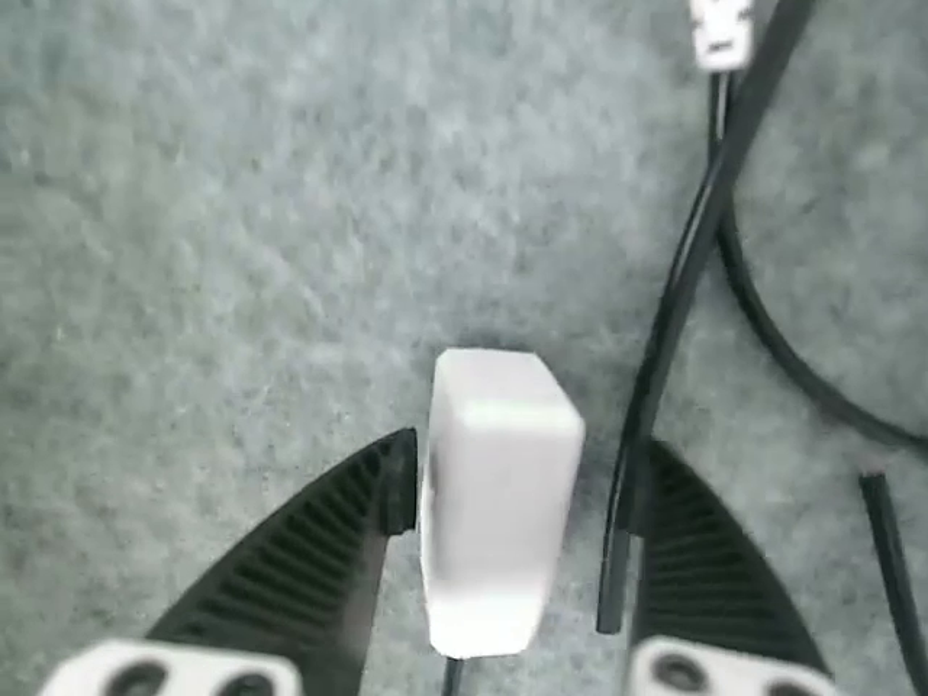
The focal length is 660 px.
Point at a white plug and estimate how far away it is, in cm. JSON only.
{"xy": [500, 492], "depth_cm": 11.4}
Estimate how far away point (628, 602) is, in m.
0.154
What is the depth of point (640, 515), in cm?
11.0
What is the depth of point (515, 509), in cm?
11.6
